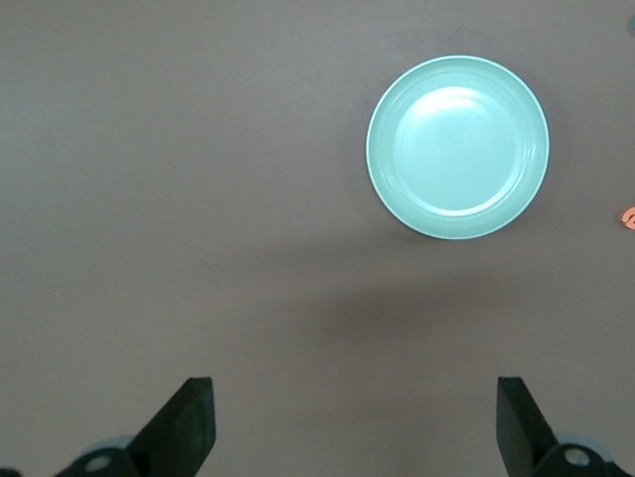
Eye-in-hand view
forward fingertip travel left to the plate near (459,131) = 38.0 cm
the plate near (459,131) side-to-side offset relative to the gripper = Right 9.0 cm
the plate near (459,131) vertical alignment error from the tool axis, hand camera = Up 11.2 cm
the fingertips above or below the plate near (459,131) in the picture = Below
